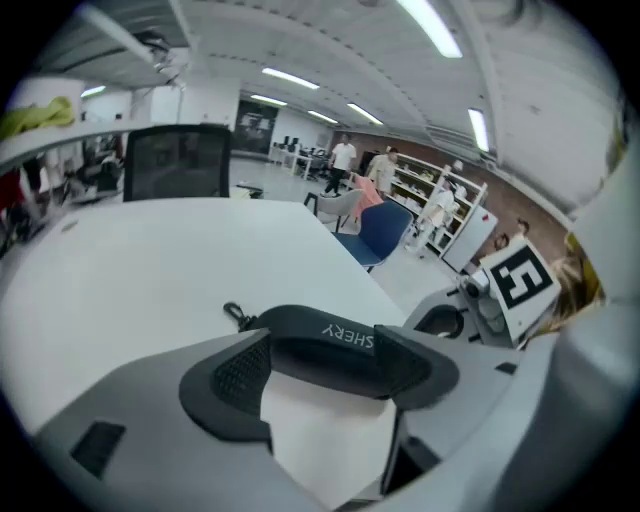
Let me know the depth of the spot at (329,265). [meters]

0.299 meters, roughly.

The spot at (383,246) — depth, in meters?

1.069 meters from the camera.

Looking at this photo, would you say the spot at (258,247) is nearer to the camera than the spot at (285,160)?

Yes.

